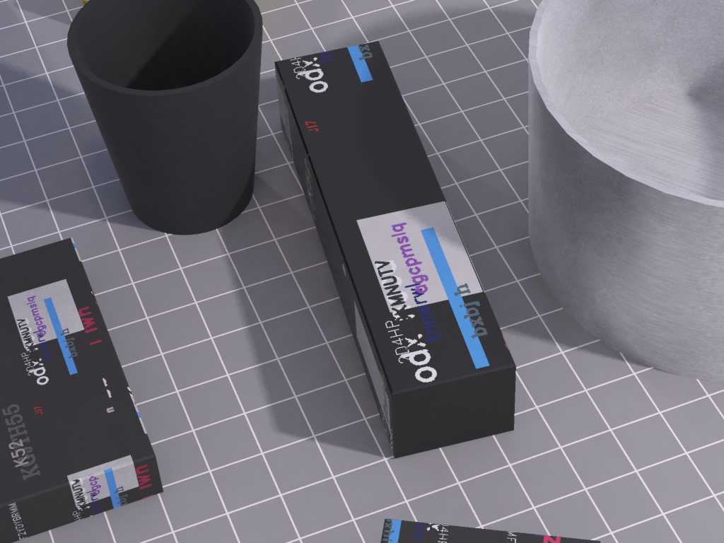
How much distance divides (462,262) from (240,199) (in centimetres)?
11.6

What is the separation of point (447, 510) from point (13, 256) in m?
0.203

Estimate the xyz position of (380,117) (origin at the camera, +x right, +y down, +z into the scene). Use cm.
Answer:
(0.7, -6.3, 70.4)

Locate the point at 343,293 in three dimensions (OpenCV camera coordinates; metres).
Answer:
(-0.007, 0.008, 0.674)

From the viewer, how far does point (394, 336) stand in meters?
0.623

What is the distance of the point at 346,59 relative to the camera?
730 mm

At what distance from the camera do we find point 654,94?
0.752 metres

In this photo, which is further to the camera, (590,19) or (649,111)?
(649,111)

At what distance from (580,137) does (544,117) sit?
0.022m

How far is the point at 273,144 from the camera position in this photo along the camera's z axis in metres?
0.753

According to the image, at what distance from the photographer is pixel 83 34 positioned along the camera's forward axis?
2.238ft

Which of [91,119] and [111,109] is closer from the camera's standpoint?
[111,109]

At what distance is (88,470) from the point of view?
0.607 meters

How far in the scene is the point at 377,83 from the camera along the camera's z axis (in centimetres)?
71.8

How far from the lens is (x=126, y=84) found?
2.349 ft

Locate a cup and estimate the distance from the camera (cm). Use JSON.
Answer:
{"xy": [181, 131], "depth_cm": 66.3}

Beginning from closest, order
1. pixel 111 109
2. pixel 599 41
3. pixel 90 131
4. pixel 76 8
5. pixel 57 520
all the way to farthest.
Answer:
pixel 57 520
pixel 111 109
pixel 599 41
pixel 90 131
pixel 76 8

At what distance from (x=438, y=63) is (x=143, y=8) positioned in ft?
0.493
